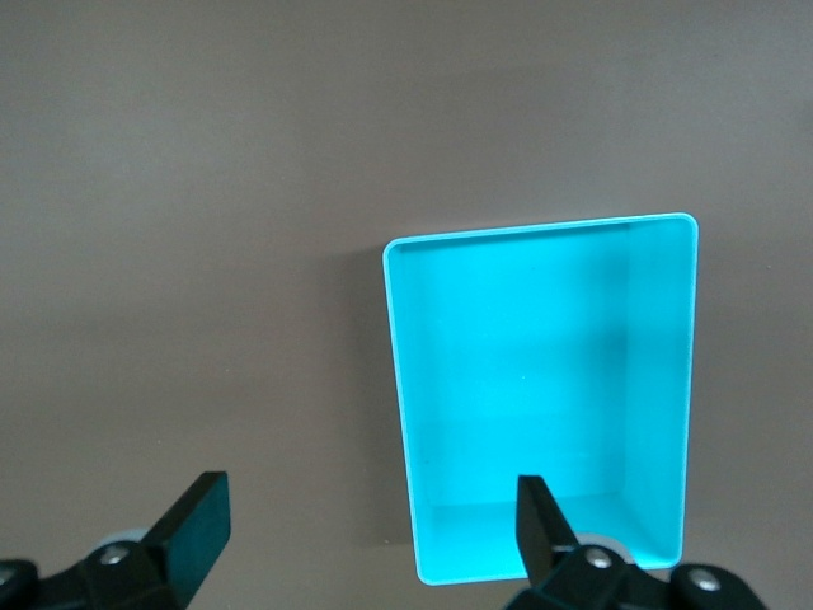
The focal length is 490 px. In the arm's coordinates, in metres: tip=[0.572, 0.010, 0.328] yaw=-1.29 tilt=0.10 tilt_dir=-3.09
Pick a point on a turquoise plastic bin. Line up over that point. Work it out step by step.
Turquoise plastic bin: pixel (546, 254)
Spot straight below the gripper: (399, 320)
Error right in the picture: about 0.140 m
Error up in the picture: about 0.040 m
Picture right, in the arm's axes = (cos(yaw), sin(yaw)) = (cos(-1.29), sin(-1.29)) = (0.277, -0.961)
Picture up, in the arm's axes = (-sin(yaw), cos(yaw)) = (0.961, 0.277)
Move = error right * picture right + error up * picture up = 0.140 * (0.277, -0.961) + 0.040 * (0.961, 0.277) = (0.077, -0.123) m
Target = tip + move = (0.572, 0.010) + (0.077, -0.123) = (0.649, -0.113) m
Length of the move = sqrt(0.077^2 + (-0.123)^2) = 0.145 m
Lined up before moving (within 0.02 m)? 0.145 >= 0.02, so no
